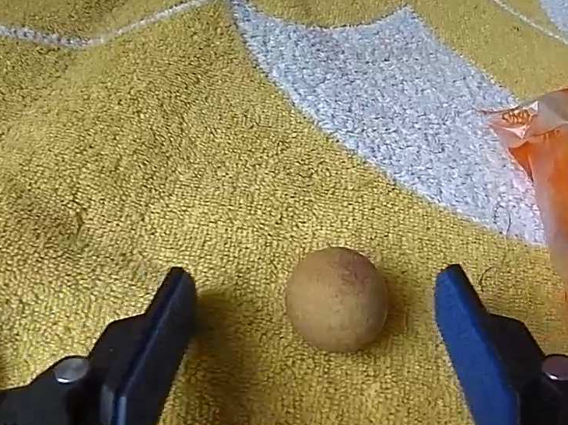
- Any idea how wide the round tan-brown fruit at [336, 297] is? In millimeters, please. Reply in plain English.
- The true width of the round tan-brown fruit at [336, 297] is 27 millimeters.
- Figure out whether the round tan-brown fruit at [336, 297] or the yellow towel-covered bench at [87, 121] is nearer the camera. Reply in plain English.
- Between the yellow towel-covered bench at [87, 121] and the round tan-brown fruit at [336, 297], the one that comes first in depth is the round tan-brown fruit.
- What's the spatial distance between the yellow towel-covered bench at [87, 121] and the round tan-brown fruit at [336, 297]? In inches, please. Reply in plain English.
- The Euclidean distance from the yellow towel-covered bench at [87, 121] to the round tan-brown fruit at [336, 297] measures 4.3 inches.
